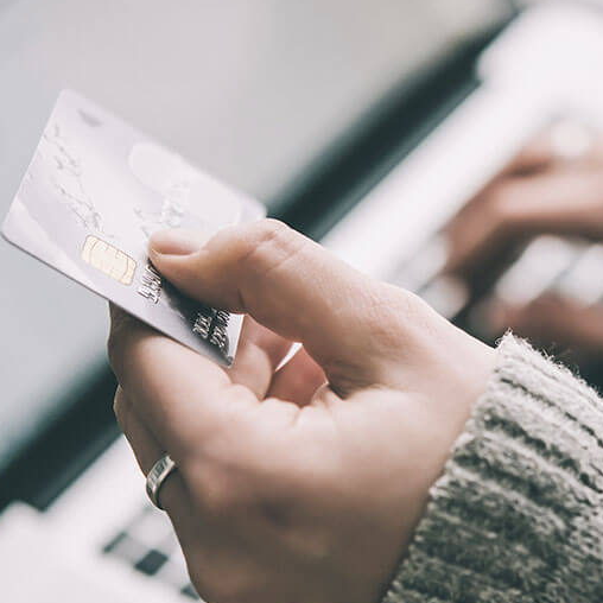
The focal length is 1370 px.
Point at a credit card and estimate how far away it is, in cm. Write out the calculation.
Position in the image: (119, 217)
Edges: (44, 131), (235, 342)
Size in the image = √((235 − 44)² + (342 − 131)²) = 285 px
Physical size ≈ 7.2 cm
Depth = focal length × physical size ÷ size in the image = 1370 × 7.2 ÷ 285 = 34.6 cm
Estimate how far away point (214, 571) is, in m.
0.33
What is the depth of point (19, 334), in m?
0.45
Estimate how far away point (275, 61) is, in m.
0.52
